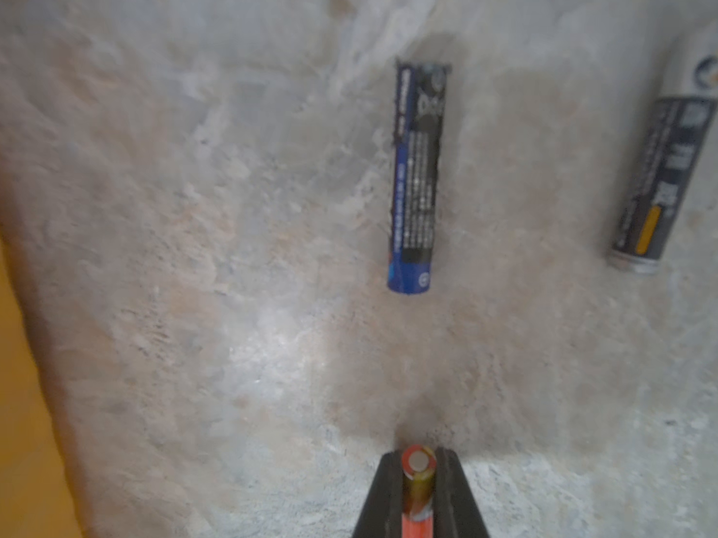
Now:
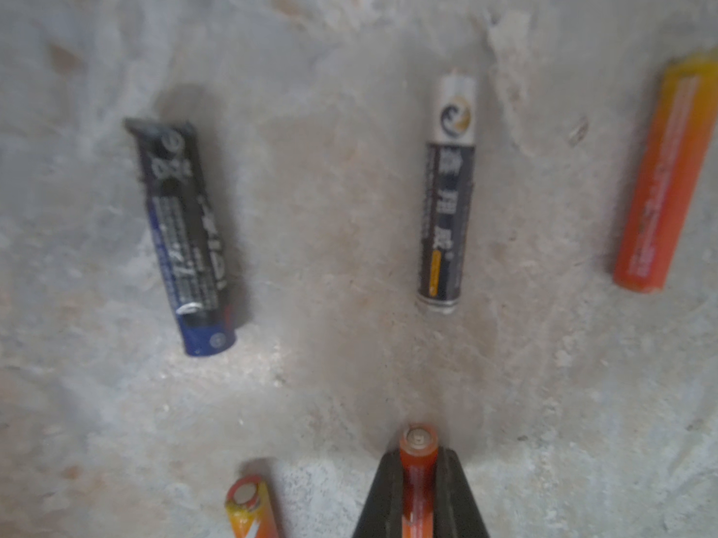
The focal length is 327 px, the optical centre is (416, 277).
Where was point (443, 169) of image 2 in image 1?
[685, 123]
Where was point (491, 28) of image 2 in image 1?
out of view
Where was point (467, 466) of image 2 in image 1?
[608, 445]
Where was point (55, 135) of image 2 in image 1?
[314, 75]
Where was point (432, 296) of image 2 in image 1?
[639, 253]
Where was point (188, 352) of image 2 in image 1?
[393, 289]
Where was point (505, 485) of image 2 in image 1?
[641, 471]
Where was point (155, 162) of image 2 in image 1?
[421, 98]
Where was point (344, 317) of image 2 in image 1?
[525, 274]
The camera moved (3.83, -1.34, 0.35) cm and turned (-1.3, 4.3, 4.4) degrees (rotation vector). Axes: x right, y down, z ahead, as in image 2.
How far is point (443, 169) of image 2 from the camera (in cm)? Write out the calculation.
Same point in image 1: (685, 123)
Lens distortion: small, but non-square pixels can throw off triangulation
Depth ≈ 6.1 cm
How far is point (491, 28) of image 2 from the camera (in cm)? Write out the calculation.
Same point in image 1: out of view, so can't triangulate
Depth ≈ 6.1 cm
